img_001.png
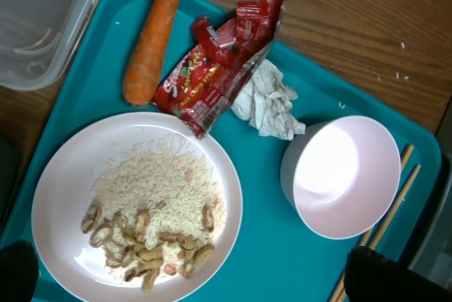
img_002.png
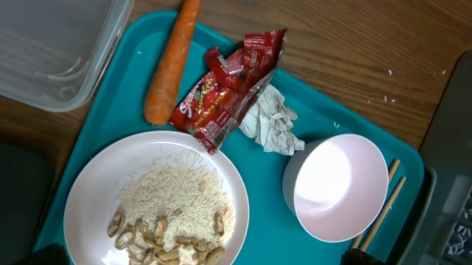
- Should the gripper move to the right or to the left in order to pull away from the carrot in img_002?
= right
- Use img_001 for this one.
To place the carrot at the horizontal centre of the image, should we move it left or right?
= right
